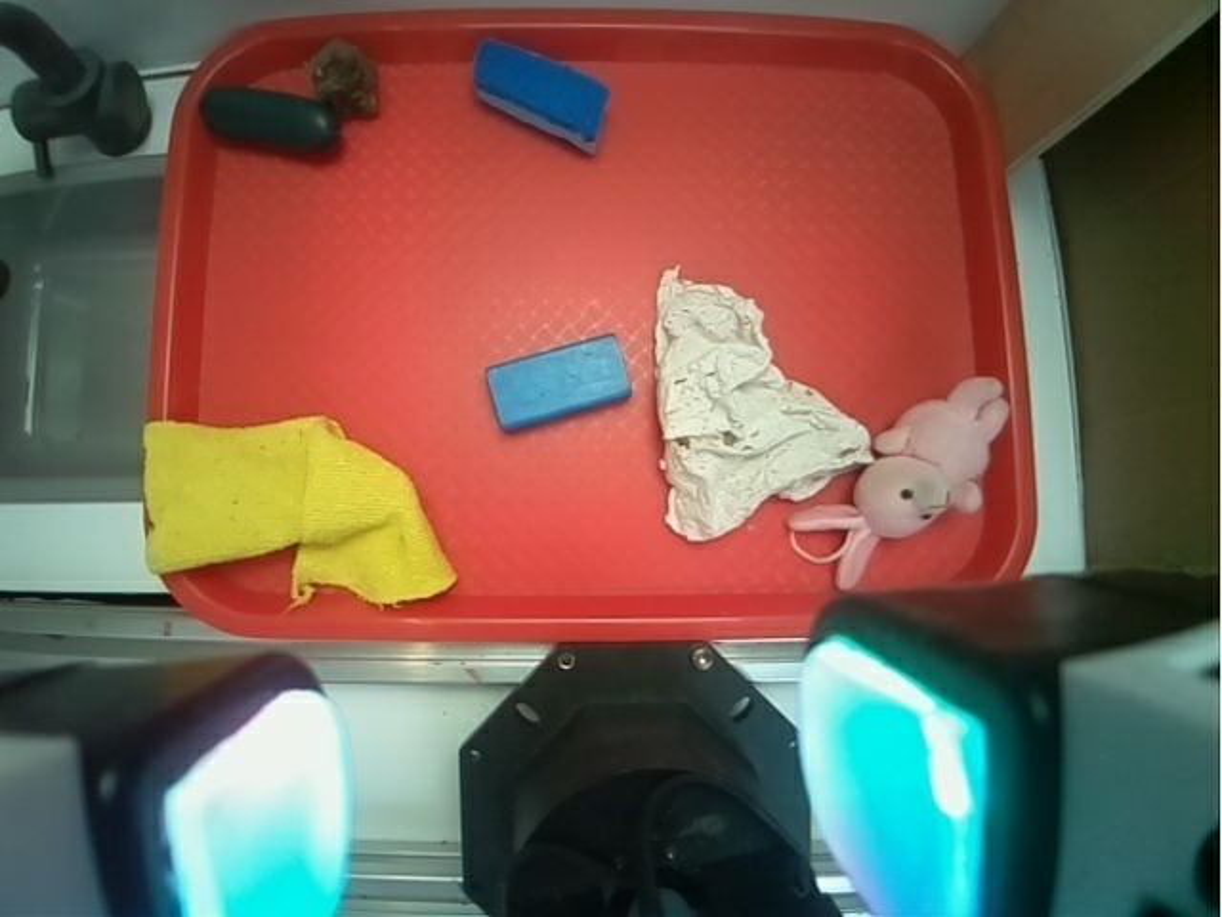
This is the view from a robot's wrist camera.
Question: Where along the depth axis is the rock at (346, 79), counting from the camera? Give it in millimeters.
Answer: 308 millimeters.

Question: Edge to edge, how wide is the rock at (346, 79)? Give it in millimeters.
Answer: 32 millimeters.

